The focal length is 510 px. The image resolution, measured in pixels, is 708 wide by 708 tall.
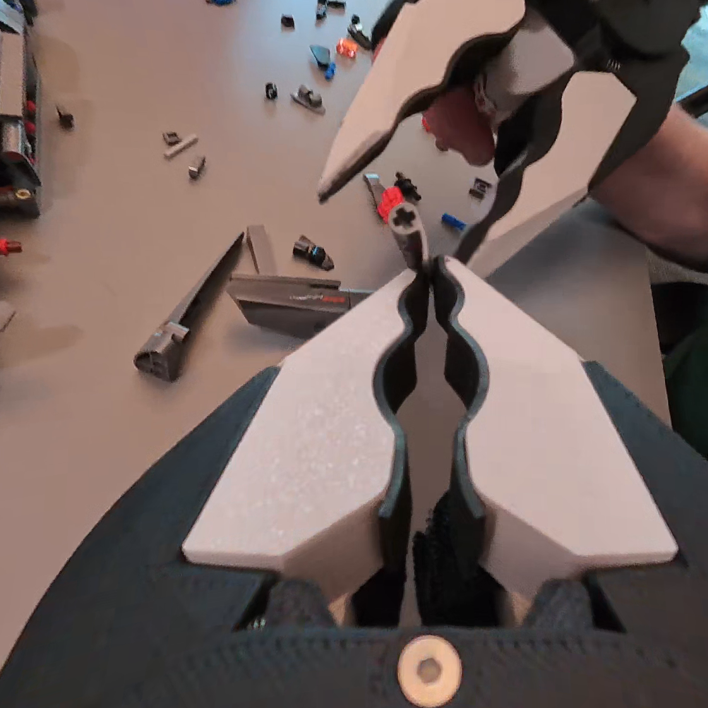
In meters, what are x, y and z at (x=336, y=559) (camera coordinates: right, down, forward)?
(-0.001, 0.027, 0.071)

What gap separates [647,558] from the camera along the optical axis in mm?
60

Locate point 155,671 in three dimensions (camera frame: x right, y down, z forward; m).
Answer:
(-0.018, 0.030, 0.056)

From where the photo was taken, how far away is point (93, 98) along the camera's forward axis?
298 millimetres

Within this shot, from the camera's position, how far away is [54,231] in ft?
0.82

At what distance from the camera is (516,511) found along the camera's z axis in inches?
2.64

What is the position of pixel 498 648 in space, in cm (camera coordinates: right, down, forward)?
(1.5, 2.9, 5.1)

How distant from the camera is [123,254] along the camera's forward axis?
25.2cm

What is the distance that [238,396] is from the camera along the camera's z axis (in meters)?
0.09

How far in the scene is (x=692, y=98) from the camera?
0.48 metres

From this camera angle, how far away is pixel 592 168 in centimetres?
15.9

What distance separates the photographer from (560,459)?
7.3 centimetres
